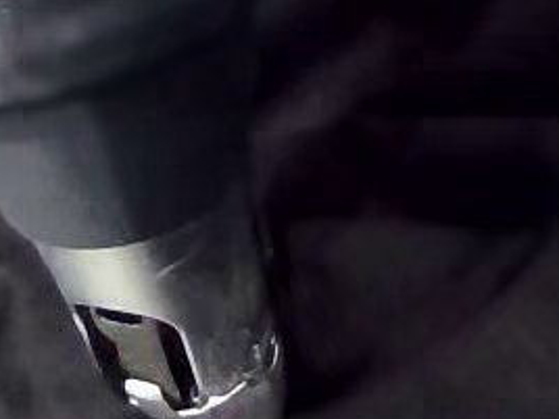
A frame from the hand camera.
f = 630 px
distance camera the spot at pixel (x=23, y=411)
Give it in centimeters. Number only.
10.2
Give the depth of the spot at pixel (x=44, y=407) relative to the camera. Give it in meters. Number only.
0.102
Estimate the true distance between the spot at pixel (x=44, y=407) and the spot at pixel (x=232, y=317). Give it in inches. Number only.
1.8
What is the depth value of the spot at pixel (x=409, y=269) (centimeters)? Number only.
9.6
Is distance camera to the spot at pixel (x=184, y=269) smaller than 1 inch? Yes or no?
no
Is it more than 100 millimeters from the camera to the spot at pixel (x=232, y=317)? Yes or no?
no
